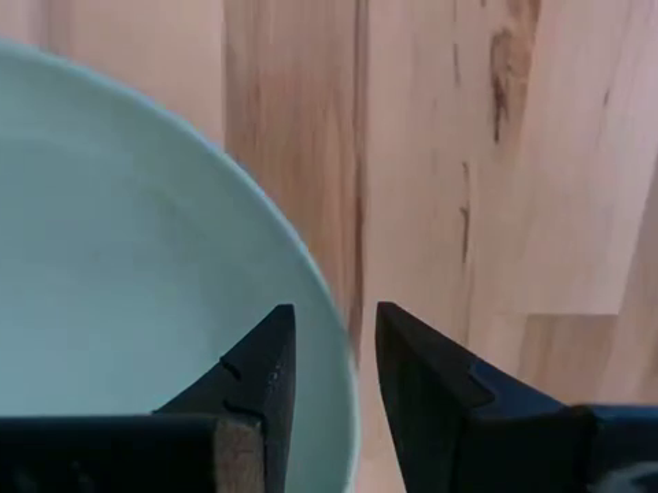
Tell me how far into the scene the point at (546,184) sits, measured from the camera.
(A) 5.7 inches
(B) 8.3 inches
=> A
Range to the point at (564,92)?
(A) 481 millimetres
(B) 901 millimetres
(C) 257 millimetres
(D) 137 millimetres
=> D
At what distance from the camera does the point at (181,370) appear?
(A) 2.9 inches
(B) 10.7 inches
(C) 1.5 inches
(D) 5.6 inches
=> D
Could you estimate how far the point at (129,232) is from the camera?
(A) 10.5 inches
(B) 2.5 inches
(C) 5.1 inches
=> C
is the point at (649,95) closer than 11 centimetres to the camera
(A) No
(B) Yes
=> A
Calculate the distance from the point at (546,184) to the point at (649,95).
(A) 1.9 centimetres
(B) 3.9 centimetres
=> B
